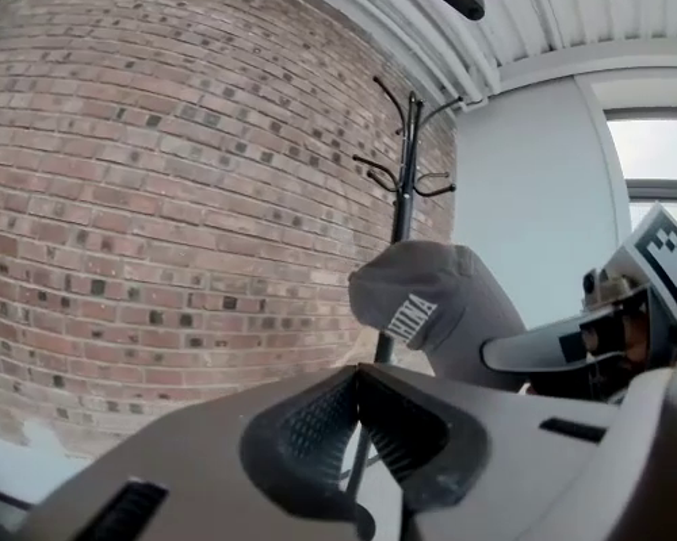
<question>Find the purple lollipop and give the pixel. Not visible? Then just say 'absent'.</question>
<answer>absent</answer>
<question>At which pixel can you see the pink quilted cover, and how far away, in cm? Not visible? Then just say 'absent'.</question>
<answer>absent</answer>
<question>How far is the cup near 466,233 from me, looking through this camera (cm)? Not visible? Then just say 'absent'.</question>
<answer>absent</answer>
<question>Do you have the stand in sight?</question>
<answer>yes</answer>
